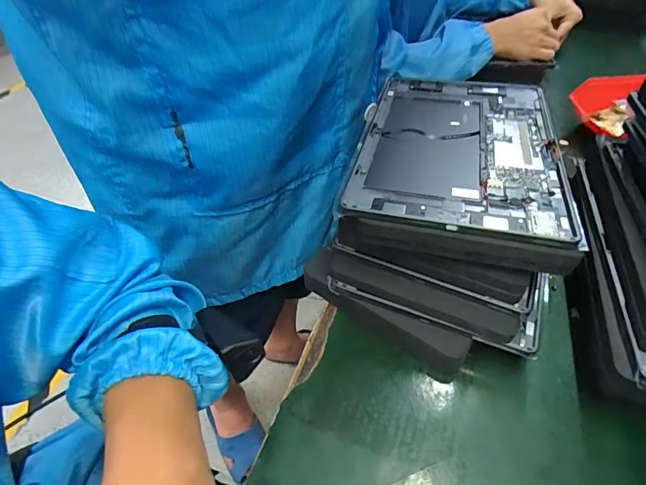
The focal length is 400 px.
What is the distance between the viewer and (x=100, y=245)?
308 millimetres

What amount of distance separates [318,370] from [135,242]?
182 millimetres

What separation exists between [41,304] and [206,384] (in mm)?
119

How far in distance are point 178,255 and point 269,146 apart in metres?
0.160

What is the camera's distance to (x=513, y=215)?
0.296 m

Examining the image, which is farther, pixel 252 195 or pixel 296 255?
pixel 296 255

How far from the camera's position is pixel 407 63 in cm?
60.4

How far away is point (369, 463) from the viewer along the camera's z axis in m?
0.275

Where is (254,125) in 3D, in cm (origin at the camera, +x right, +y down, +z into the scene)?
(-5.9, -10.1, 34.8)

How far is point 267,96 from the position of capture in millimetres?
333

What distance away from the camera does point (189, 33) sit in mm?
284

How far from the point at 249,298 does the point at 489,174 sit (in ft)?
1.076

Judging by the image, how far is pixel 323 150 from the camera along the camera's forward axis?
1.351 ft

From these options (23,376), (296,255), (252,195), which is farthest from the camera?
(296,255)

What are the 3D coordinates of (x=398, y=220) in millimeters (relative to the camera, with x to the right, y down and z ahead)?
(55, -16, 294)

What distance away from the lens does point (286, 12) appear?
0.953ft

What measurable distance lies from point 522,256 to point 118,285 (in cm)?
28.9

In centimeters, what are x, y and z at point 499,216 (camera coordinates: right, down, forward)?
(12.9, -1.9, 29.6)

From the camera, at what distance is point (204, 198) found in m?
0.386

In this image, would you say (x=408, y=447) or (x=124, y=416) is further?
(x=408, y=447)

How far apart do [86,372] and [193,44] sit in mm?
231

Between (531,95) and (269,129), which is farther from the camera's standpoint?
(531,95)

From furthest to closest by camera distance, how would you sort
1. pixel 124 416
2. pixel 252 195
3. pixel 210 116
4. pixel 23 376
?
pixel 252 195
pixel 210 116
pixel 23 376
pixel 124 416
